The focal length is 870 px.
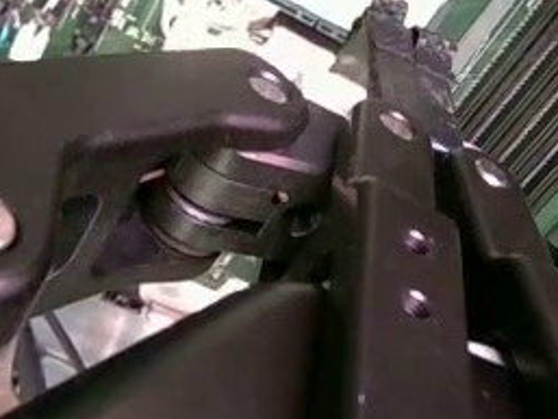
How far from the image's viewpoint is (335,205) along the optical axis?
104mm

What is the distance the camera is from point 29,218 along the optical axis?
0.247 ft

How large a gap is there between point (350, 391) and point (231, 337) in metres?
0.014

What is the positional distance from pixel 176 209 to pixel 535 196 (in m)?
0.149

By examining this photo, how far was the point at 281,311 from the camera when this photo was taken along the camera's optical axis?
8.4 centimetres

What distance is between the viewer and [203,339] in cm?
7.7

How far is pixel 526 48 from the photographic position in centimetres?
20.5

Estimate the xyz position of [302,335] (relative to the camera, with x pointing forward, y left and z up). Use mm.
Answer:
(83, -2, -12)

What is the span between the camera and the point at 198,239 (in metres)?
0.112

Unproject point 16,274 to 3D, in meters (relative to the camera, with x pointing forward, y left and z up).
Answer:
(0.070, 0.021, -0.005)

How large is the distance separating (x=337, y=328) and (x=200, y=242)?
3.6 centimetres

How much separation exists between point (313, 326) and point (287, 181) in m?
0.031

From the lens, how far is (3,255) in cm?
7.1

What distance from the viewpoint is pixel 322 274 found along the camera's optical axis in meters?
0.100

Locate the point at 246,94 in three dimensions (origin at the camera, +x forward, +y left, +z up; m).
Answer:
(0.109, 0.004, 0.015)

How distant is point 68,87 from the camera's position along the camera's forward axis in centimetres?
9.4
